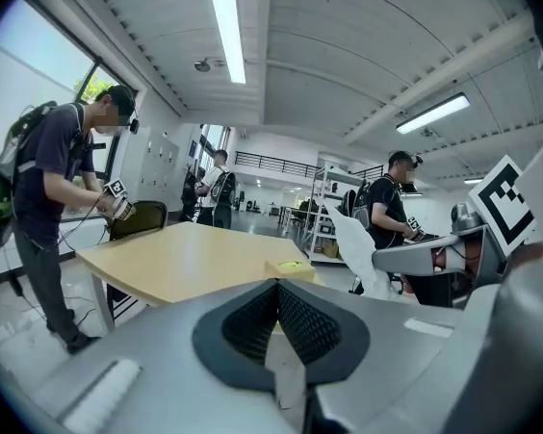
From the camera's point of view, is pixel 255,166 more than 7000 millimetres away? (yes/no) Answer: no
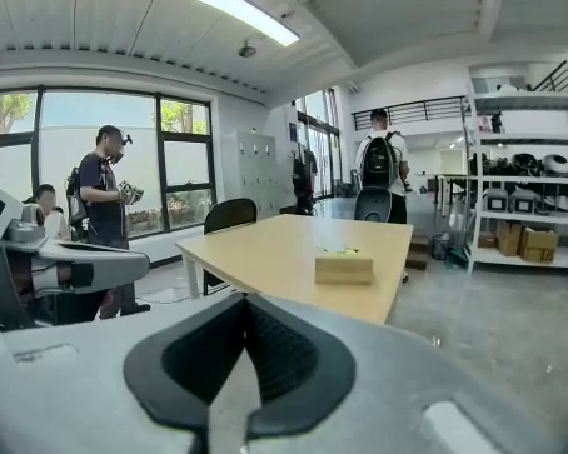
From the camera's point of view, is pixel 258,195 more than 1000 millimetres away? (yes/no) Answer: yes
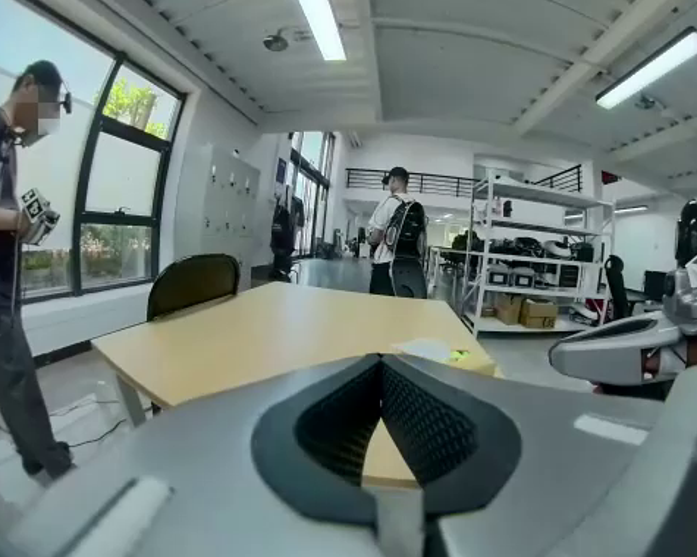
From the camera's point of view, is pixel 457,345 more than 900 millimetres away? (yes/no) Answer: no
